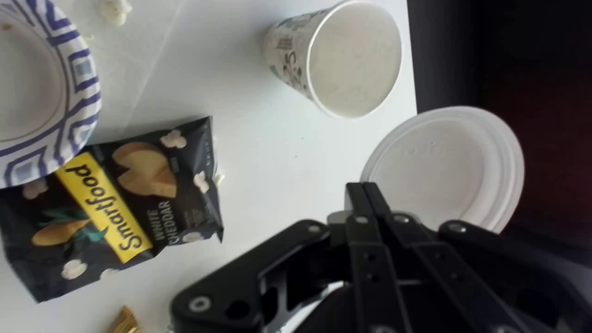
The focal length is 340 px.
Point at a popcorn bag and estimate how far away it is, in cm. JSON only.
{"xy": [124, 204], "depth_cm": 29.1}
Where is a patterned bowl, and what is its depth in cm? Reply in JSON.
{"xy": [50, 90], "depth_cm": 26.0}
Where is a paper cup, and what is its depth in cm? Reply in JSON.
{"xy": [338, 61], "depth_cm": 28.3}
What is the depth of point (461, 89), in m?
0.86
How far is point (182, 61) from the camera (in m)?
0.30
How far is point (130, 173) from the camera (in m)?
0.28
